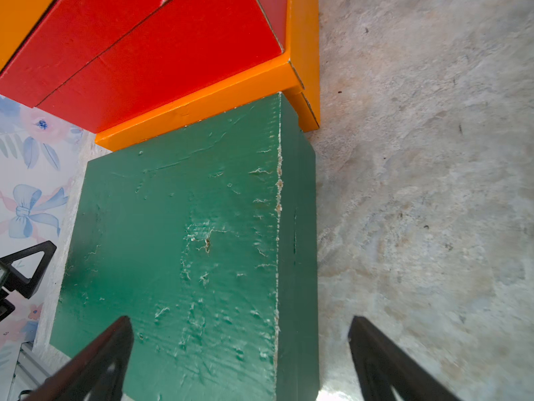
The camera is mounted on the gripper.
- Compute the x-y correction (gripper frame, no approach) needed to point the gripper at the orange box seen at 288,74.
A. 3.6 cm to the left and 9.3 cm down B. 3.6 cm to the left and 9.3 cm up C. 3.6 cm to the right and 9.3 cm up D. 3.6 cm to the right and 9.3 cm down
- C.
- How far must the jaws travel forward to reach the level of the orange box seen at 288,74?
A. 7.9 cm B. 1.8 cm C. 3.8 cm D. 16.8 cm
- D.
